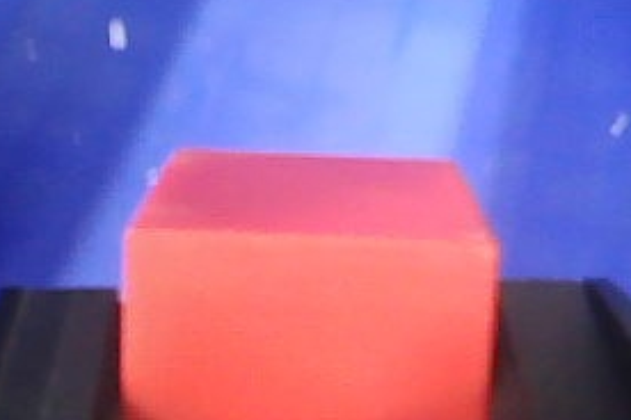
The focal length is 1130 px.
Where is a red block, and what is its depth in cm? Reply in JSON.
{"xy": [309, 297], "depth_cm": 10.1}
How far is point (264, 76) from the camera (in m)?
0.446
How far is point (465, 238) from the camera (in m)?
0.100
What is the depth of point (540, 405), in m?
0.092
